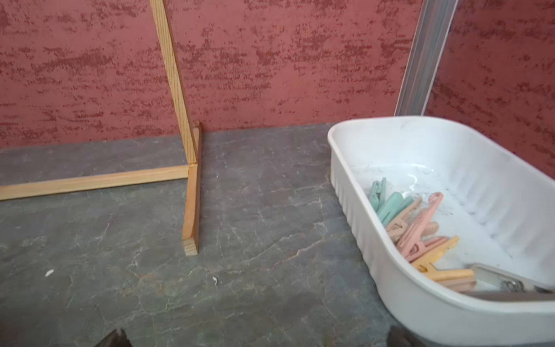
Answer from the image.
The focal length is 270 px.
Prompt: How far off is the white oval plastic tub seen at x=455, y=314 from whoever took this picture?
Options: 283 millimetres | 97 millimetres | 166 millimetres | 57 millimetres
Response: 166 millimetres

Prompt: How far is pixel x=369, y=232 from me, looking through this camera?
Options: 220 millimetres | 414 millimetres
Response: 220 millimetres

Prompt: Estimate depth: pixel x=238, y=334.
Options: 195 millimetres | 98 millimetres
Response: 195 millimetres

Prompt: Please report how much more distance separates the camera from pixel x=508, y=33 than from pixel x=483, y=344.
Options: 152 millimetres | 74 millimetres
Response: 152 millimetres

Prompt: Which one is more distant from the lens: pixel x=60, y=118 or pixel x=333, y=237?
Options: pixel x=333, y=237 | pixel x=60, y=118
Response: pixel x=60, y=118

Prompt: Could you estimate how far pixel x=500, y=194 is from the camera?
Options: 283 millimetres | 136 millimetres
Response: 283 millimetres

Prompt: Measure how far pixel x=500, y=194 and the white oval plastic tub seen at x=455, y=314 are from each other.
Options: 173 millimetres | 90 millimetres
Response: 173 millimetres

